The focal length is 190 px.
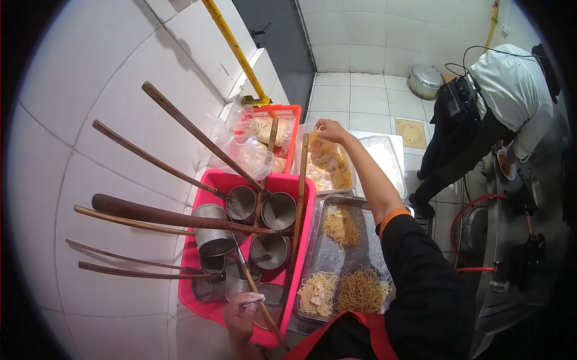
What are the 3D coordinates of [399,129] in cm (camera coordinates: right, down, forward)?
(94.1, -43.6, 137.2)

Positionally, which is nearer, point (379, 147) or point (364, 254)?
point (364, 254)

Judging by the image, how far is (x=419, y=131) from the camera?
1301mm

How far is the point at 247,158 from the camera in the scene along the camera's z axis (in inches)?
18.27

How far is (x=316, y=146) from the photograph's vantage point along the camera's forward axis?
0.590m

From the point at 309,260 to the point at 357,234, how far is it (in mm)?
153

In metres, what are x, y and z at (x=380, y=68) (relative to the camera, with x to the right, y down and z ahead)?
(0.941, -1.170, 1.527)

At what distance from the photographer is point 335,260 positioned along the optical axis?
19.35 inches

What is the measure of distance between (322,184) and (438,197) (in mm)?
1153

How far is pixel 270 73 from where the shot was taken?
797mm

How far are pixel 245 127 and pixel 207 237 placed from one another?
0.408m

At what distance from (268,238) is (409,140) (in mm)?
1419

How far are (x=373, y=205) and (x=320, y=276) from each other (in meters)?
0.257

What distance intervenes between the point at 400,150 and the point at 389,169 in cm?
8.2

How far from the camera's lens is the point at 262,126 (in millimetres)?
627

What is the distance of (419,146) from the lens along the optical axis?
1245 mm

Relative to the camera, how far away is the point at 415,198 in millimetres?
1084

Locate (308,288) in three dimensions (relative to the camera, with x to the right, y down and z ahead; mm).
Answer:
(47, 299, 446)

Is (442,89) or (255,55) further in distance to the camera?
(255,55)

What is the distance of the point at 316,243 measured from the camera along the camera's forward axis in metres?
0.504
